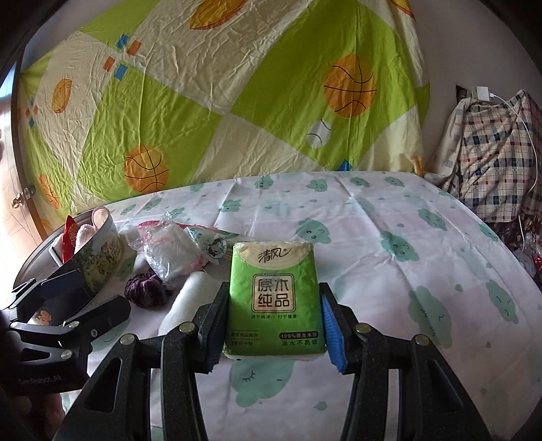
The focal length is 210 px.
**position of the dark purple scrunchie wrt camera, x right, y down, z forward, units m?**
-0.126, 0.056, 0.173

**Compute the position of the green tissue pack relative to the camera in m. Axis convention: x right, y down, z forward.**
0.001, 0.039, 0.100

